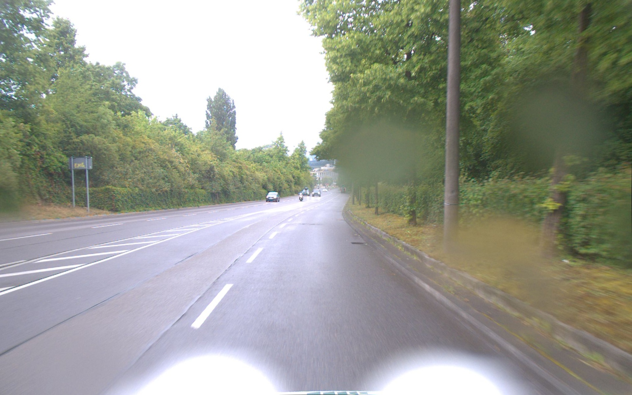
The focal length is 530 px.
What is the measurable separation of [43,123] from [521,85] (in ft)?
78.5

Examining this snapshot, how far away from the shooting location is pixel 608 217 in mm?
7053

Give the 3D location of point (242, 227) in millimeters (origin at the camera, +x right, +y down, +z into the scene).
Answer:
(-3435, 1386, 23113)

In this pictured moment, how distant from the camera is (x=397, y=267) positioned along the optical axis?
11.1m

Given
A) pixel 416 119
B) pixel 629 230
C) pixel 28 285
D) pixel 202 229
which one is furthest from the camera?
pixel 202 229

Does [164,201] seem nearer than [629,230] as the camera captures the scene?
No

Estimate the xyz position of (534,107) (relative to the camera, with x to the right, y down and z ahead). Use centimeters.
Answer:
(640, -248, 1598)

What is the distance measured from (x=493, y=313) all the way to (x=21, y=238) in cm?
1499

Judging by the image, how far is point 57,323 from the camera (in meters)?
6.29

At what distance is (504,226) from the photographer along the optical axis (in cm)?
1102

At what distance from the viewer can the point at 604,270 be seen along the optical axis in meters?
6.98

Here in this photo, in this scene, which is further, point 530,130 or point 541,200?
point 530,130

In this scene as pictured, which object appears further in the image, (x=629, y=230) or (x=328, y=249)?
(x=328, y=249)

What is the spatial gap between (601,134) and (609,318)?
11.7 meters

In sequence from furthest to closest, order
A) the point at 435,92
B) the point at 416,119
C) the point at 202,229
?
the point at 202,229, the point at 416,119, the point at 435,92

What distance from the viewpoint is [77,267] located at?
10567 millimetres

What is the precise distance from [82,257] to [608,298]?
10.7 m

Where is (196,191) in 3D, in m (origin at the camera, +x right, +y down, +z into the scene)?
(-11.62, -0.22, 49.38)

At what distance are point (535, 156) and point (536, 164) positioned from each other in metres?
0.68

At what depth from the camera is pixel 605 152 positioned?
14090 mm

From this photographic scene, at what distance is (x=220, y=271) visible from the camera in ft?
34.7

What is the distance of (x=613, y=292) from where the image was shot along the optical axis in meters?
5.82

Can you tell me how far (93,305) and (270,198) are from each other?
236 feet
